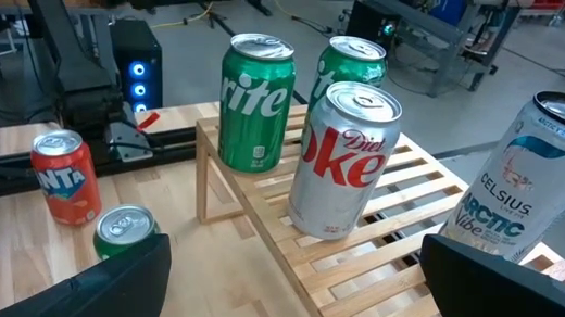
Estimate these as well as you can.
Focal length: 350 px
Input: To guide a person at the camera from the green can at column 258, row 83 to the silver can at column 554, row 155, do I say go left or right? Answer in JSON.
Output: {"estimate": "right"}
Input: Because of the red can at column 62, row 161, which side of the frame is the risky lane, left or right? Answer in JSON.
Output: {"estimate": "left"}
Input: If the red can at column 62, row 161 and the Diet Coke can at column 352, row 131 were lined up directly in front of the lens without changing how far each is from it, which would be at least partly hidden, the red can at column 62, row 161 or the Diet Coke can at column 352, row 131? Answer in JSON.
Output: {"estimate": "the red can"}
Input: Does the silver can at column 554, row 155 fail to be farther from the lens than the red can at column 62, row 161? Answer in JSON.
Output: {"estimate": "yes"}
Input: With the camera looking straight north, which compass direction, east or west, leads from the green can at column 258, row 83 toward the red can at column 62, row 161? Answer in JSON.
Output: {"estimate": "west"}
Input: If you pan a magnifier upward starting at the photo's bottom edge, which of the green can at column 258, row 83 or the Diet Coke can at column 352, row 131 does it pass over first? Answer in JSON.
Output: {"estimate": "the Diet Coke can"}
